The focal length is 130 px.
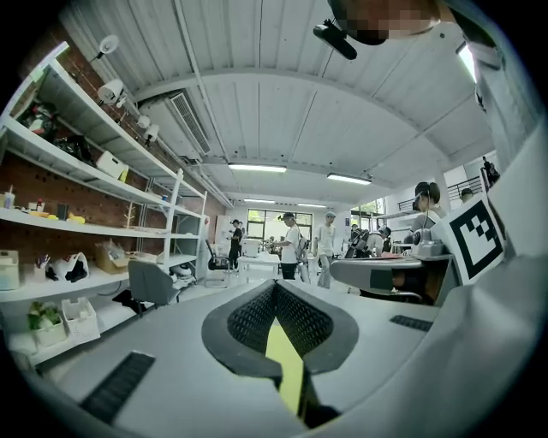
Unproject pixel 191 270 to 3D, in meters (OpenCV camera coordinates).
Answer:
(-1.855, 1.226, 2.524)

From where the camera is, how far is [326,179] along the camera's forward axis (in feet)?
12.456

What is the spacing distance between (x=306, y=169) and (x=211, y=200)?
3.739m

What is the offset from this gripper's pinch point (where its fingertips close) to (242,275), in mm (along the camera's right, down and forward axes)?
(-494, 873, 1813)

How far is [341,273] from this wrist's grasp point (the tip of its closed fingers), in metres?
0.079

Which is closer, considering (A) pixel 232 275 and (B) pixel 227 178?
(A) pixel 232 275

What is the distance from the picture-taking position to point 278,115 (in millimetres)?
1811

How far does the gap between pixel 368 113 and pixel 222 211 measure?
5.940 meters

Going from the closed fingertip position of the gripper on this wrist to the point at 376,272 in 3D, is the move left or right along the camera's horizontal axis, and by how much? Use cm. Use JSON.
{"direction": "right", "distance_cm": 9.8}

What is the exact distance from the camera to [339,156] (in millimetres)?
2681

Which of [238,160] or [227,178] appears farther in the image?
[227,178]

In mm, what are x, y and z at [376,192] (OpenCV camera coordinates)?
(4014, -934, 4238)

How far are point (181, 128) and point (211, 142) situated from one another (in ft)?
2.876

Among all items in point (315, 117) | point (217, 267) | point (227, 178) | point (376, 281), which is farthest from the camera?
point (227, 178)

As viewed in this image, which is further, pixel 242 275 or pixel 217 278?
pixel 217 278

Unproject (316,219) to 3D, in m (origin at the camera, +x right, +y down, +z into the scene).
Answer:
(1.840, 0.114, 5.384)

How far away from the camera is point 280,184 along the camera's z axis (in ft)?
14.700

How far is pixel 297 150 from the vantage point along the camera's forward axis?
2671 millimetres

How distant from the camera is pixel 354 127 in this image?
1783mm

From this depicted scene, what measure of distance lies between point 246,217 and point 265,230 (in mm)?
1013

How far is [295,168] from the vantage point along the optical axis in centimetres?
312.3

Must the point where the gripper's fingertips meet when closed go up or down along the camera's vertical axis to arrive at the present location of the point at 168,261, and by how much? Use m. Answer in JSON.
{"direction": "down", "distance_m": 0.619}

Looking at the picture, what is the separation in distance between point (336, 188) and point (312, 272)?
318.6 cm

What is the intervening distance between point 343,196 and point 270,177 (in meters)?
3.229

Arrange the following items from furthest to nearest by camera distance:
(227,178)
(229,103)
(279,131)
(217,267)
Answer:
(227,178)
(217,267)
(279,131)
(229,103)

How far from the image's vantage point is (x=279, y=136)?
2.292m

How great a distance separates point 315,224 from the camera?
5.344 meters
